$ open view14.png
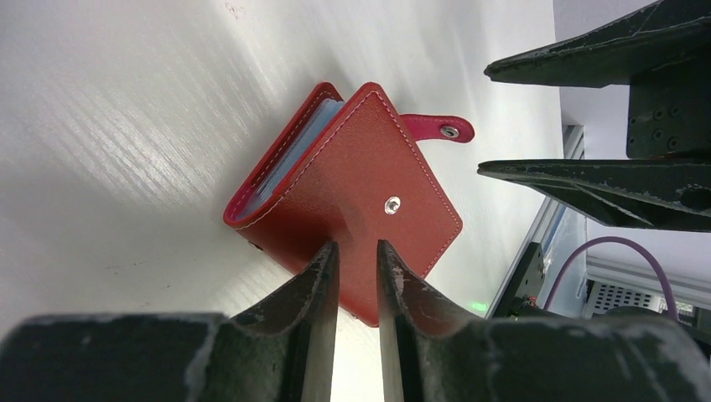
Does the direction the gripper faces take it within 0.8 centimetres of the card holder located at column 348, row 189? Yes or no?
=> no
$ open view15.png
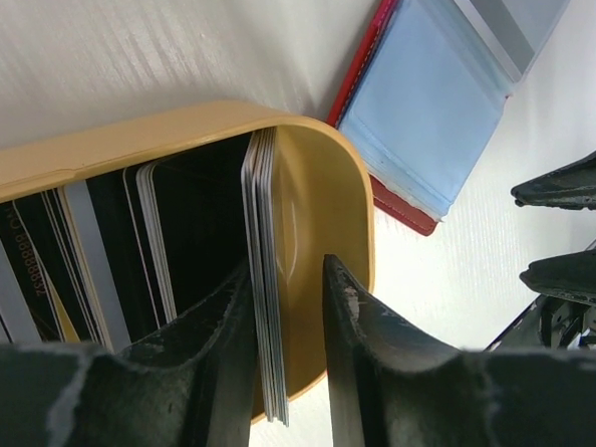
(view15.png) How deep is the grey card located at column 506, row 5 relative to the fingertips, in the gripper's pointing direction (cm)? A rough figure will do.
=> 12
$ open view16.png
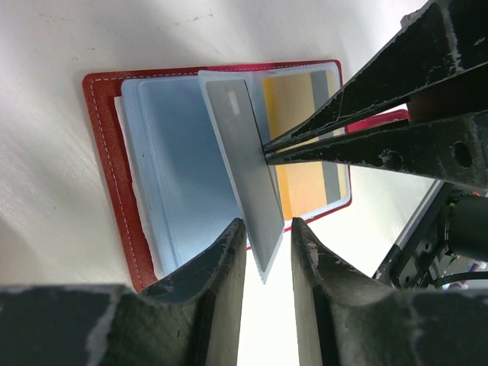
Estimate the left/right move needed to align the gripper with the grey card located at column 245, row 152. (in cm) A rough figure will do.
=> left: 1
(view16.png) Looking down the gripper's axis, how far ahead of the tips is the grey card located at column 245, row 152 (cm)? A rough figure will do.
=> 3
